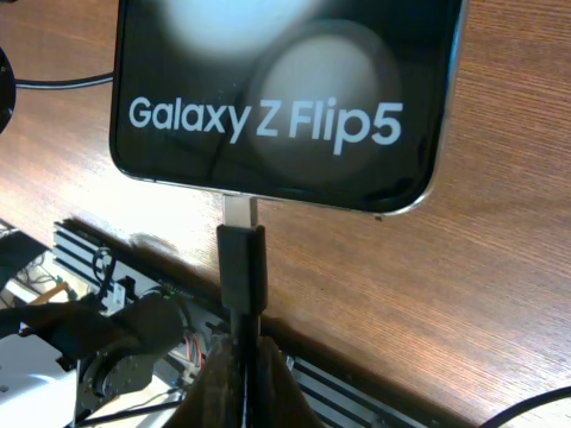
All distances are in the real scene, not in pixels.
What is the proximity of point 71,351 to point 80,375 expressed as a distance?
1.8 centimetres

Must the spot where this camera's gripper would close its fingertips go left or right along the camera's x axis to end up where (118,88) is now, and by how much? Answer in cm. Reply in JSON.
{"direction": "left", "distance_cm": 2.9}

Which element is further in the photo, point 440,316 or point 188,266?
point 188,266

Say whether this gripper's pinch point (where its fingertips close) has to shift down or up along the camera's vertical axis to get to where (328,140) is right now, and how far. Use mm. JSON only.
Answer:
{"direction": "up", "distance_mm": 48}

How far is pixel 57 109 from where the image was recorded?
1.457ft

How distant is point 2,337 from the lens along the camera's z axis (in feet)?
0.911

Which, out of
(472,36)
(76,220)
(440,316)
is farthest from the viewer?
(76,220)

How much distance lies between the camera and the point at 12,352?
0.252 metres

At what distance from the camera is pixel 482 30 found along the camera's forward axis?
0.261 meters

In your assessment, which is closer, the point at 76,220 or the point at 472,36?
the point at 472,36

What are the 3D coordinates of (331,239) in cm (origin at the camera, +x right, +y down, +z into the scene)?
(3.8, 2.2, 33.7)

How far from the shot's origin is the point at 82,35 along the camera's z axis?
15.77 inches

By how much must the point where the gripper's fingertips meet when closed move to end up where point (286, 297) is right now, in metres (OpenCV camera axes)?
(0.008, 0.045, 0.275)

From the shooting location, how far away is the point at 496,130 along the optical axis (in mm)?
270

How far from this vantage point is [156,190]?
40.7 cm

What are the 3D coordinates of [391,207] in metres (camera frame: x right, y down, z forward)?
(0.018, -0.001, 0.067)

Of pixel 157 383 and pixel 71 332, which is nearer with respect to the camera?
pixel 71 332

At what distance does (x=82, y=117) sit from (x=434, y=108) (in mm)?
459

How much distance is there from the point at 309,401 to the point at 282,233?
16.0cm

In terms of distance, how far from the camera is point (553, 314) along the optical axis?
0.282 metres

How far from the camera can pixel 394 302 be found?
327 millimetres

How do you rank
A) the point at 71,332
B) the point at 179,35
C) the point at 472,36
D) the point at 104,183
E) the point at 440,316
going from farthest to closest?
the point at 104,183
the point at 440,316
the point at 71,332
the point at 472,36
the point at 179,35

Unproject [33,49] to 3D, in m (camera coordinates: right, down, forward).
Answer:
(-0.305, -0.200, 0.438)

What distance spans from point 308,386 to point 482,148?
0.251 meters

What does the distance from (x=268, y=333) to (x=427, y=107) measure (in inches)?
13.85

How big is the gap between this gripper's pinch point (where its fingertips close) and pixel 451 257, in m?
0.245

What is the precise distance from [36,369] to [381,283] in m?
0.265
